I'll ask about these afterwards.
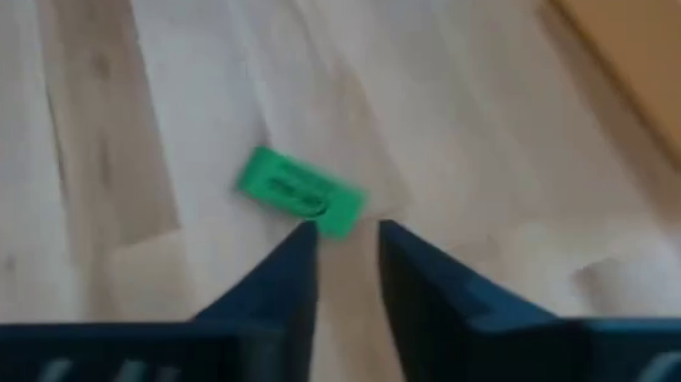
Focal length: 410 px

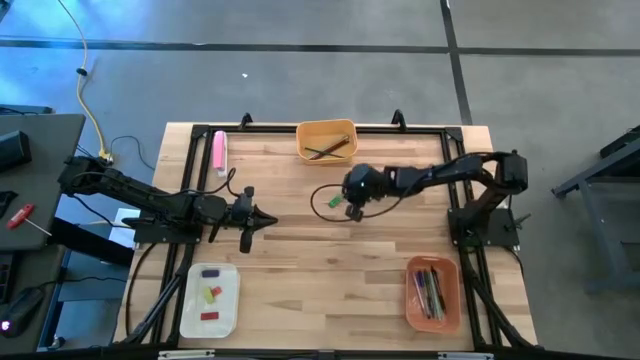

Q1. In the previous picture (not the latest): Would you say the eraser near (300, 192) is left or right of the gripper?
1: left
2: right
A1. 1

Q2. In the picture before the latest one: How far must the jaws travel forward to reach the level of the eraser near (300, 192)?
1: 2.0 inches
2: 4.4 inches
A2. 1

